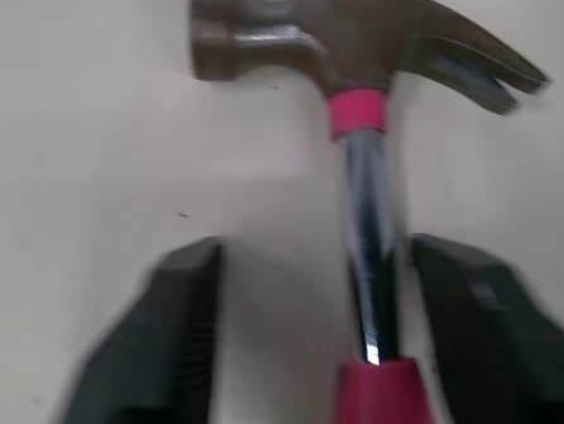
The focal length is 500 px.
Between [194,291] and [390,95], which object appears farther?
[390,95]

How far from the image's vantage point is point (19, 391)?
0.089 meters

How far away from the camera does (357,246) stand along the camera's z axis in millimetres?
100

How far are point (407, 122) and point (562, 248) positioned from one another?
0.040 meters

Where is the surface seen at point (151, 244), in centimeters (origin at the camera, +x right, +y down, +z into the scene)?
(-2.6, 0.6, 9.6)

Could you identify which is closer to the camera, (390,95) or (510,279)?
(510,279)

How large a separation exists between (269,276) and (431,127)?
4.5 cm

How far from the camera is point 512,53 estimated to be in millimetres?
103

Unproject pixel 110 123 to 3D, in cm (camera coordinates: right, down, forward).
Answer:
(-3.5, -1.8, 10.0)

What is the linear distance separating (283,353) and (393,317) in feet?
0.073

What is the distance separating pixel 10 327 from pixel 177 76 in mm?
59

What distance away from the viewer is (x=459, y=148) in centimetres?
10.1

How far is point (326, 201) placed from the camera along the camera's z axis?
100 millimetres

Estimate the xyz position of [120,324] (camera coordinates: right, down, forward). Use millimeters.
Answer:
(-26, 18, 80)

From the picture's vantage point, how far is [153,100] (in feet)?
0.332

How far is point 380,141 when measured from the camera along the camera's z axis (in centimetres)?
10.3

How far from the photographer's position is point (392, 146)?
103mm

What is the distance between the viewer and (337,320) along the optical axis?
0.312 ft

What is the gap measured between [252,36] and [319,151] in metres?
0.027

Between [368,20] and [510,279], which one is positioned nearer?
[510,279]

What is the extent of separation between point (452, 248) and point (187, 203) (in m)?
0.052
